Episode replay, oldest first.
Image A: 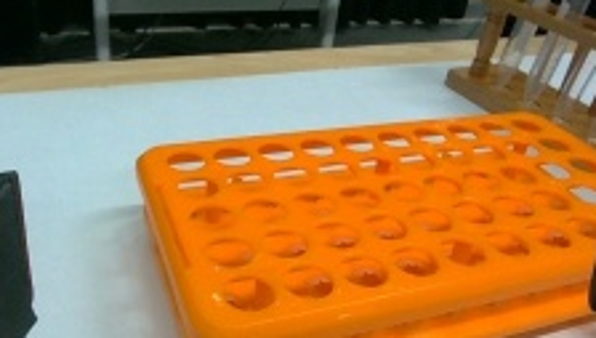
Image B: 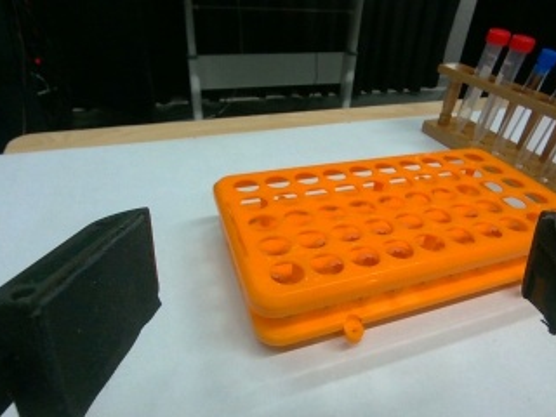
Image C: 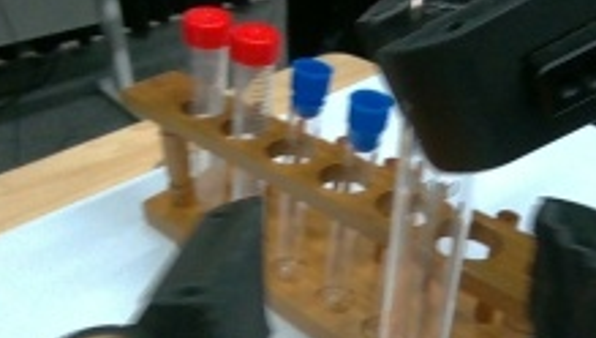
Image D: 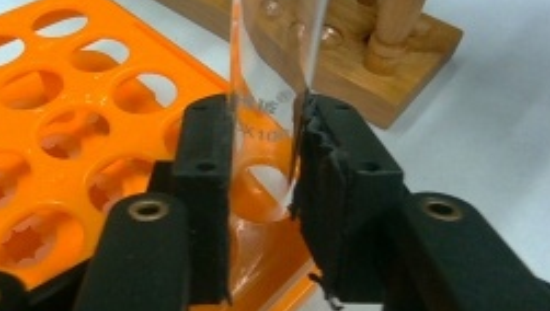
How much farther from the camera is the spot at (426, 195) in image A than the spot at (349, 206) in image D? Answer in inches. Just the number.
7.5
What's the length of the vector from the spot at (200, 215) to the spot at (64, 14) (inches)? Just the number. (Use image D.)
4.3
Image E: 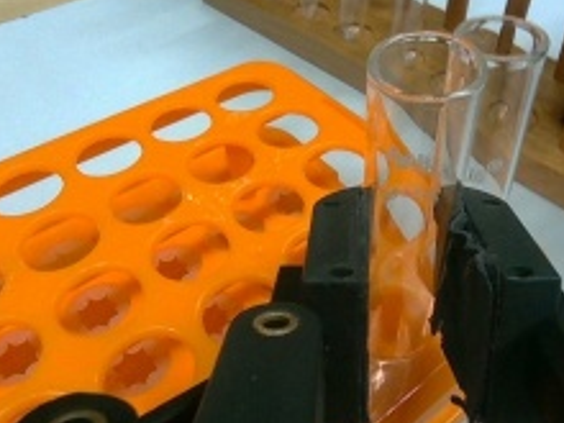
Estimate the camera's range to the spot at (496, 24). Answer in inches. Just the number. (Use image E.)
3.2
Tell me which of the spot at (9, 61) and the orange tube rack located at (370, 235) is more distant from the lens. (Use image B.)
spot at (9, 61)
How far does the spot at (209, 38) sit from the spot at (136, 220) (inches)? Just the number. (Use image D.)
6.6
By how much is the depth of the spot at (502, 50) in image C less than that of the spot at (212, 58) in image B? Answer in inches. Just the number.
61.7
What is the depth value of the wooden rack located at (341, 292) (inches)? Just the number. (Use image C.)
11.1
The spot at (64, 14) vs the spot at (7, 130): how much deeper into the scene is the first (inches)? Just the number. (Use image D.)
1.4
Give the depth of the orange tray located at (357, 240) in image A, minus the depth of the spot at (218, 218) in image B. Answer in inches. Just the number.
-3.1
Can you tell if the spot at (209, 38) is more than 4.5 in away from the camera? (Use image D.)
yes
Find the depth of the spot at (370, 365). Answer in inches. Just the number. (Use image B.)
8.0
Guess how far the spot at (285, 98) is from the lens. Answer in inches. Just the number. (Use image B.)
90.3
